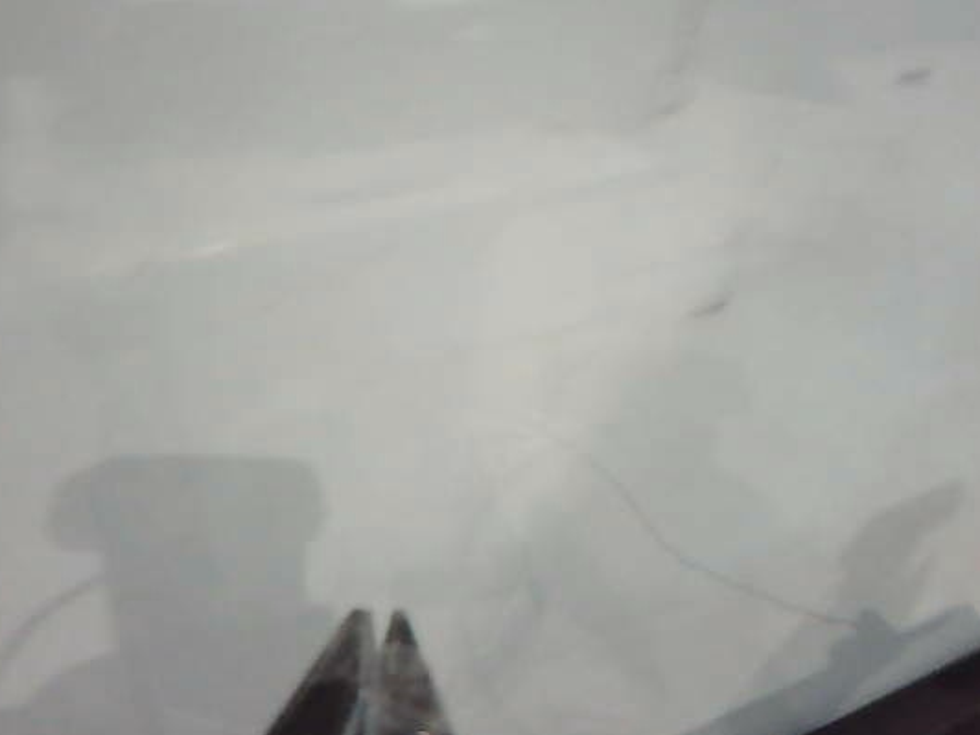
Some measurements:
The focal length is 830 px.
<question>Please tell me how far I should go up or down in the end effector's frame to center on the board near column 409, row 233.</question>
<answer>down: 2.7 centimeters</answer>
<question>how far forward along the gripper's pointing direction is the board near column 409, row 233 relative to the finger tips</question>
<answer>around 17.5 centimeters</answer>
